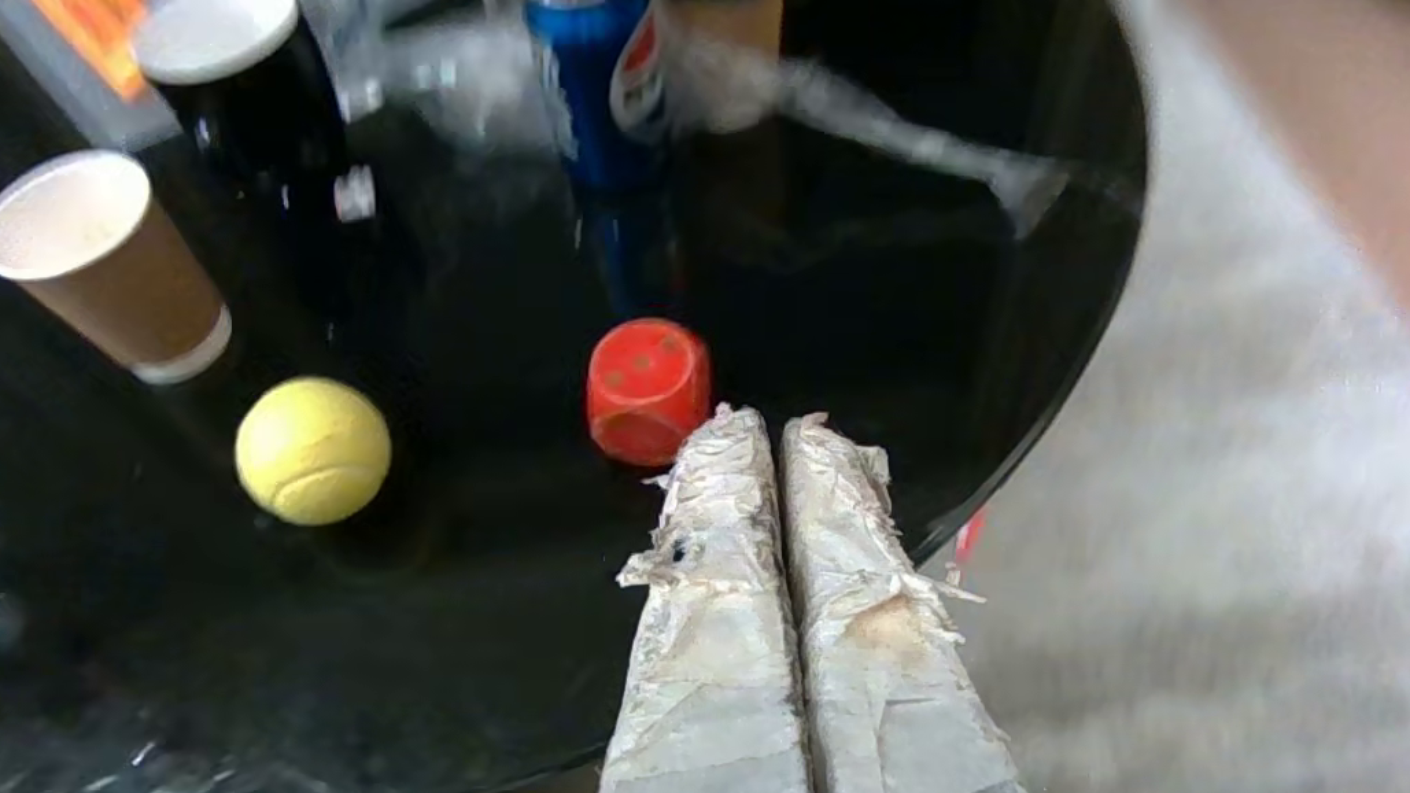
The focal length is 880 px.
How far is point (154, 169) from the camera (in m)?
0.565
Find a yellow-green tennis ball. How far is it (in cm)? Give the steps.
Position in the image: (314, 450)
Edges: (249, 411), (378, 492)
Size in the image = √((378 - 249)² + (492 - 411)²) = 152 px
Real size ≈ 6.3 cm
Distance from the camera = focal length · real size / size in the image = 880 · 6.3 / 152 = 36.5 cm
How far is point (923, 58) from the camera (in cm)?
53.9
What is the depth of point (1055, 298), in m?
0.442
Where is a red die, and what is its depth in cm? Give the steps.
Position in the image: (645, 390)
Edges: (642, 468), (655, 319)
Size in the image = √((655 - 642)² + (468 - 319)²) = 150 px
Real size ≈ 6.8 cm
Distance from the camera = focal length · real size / size in the image = 880 · 6.8 / 150 = 39.9 cm
